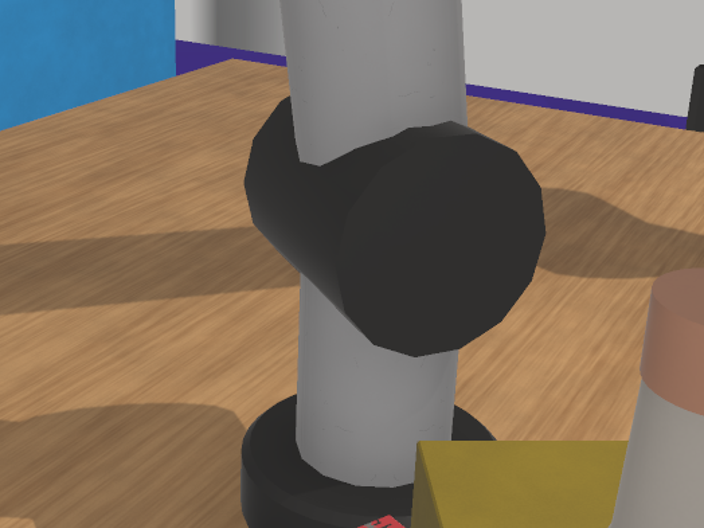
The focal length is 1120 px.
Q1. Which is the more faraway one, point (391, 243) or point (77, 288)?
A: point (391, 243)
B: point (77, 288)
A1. B

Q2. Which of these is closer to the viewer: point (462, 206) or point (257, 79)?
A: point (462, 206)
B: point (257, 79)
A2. A

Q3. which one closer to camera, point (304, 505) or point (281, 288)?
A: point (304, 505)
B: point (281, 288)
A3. A

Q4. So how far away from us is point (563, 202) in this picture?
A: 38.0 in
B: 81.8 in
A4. A

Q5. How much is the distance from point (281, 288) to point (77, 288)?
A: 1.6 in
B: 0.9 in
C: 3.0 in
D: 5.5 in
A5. D

